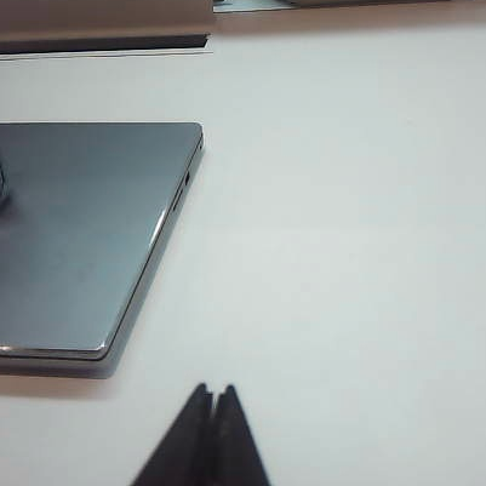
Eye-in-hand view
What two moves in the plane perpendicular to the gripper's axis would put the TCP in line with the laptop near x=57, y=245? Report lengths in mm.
It's 117 millimeters to the left and 111 millimeters down in the gripper's frame.
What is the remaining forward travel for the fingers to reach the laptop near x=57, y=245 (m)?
I'd say 0.192 meters.
